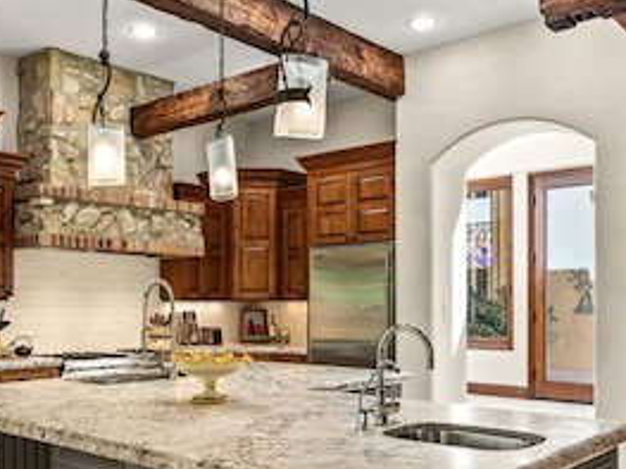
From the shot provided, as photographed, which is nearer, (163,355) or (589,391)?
(163,355)

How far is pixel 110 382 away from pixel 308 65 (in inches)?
73.7

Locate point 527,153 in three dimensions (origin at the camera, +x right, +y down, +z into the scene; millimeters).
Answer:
(2467, -918, 8750)

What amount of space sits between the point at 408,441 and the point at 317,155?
184 inches

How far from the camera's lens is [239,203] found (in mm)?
7585

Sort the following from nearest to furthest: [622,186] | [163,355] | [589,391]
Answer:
[163,355] < [622,186] < [589,391]

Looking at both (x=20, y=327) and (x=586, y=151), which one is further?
(x=586, y=151)

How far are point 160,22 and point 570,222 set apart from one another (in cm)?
531

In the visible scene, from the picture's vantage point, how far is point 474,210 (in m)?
9.29

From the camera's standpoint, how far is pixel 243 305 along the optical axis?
8.16m

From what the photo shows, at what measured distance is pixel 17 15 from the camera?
5.22 meters

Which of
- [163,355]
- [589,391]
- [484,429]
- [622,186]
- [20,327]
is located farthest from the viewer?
[589,391]

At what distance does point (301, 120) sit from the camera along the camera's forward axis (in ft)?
10.0

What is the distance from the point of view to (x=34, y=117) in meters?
6.00

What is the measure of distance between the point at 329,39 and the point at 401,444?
3789 millimetres

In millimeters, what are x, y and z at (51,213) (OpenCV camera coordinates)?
(-2082, -162, 5831)

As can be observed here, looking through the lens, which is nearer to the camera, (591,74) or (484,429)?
(484,429)

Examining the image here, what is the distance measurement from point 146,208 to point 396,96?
2.38m

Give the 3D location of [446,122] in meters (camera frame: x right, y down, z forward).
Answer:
(1.04, -0.87, 5.94)

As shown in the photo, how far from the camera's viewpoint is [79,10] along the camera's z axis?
514 cm

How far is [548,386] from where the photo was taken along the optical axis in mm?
8547

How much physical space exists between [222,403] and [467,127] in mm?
3565

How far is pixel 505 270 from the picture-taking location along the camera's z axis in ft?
29.4
